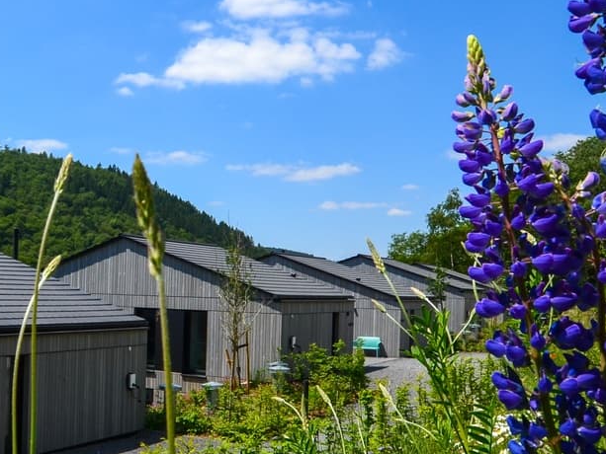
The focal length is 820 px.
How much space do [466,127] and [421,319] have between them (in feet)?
4.51

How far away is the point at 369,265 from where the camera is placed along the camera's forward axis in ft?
138

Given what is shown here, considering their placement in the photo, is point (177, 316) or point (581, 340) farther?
point (177, 316)

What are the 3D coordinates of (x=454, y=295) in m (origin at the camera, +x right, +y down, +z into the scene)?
(7.10, 3.39, 42.64)

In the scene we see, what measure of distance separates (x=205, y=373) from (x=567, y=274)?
24299 millimetres

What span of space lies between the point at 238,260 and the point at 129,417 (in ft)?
20.4

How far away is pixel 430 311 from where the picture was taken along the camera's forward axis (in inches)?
125

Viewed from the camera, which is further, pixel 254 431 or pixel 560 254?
pixel 254 431

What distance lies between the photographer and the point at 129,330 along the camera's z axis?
18097 mm

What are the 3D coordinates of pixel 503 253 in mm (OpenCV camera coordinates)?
(434, 59, 1975)

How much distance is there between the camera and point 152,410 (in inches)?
786

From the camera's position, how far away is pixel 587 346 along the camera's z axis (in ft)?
5.67

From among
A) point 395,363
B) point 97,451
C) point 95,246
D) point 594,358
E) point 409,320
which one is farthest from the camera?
point 395,363

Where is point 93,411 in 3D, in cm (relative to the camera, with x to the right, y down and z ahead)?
(-447, 396, 1695)

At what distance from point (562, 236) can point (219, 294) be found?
921 inches

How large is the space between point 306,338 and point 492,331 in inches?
999

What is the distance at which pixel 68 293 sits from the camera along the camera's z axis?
61.9 ft

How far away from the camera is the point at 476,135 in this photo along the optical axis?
6.53 feet

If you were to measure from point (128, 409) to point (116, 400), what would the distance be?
0.50 metres

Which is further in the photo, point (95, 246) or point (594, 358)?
point (95, 246)

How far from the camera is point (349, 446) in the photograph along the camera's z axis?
15.7 feet

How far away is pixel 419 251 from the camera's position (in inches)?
2613

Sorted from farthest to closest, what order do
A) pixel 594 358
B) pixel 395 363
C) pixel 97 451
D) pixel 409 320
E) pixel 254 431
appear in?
1. pixel 395 363
2. pixel 97 451
3. pixel 254 431
4. pixel 409 320
5. pixel 594 358
